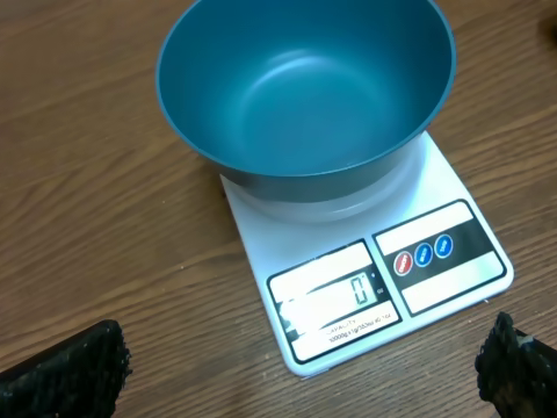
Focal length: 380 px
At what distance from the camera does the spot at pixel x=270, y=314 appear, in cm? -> I'd estimate 22.9 centimeters.
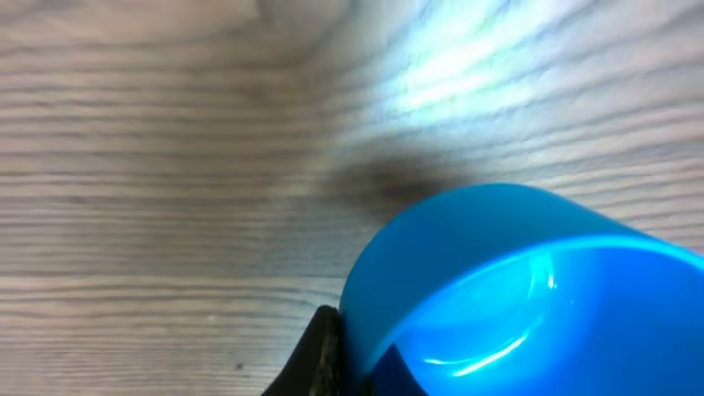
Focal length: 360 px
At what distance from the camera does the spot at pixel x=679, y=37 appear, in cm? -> I'd estimate 13.9 centimeters.
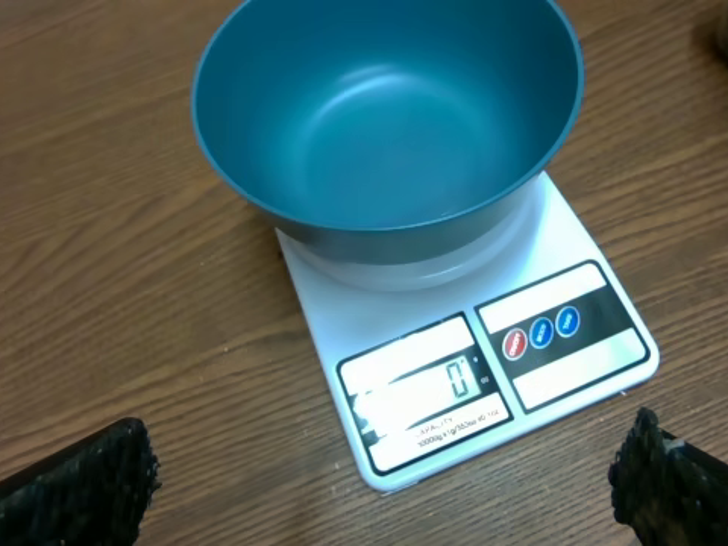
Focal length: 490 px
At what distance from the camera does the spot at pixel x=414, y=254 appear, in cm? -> I'd estimate 20.3 centimeters.
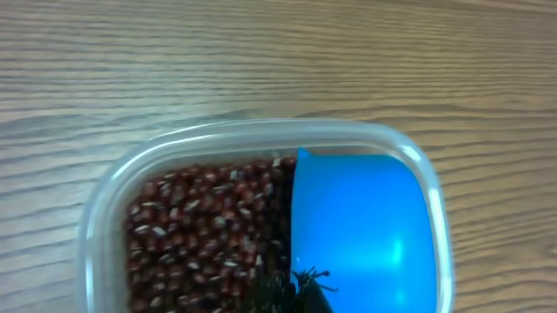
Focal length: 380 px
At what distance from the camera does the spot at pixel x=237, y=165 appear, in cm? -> I'd estimate 17.7 centimeters.
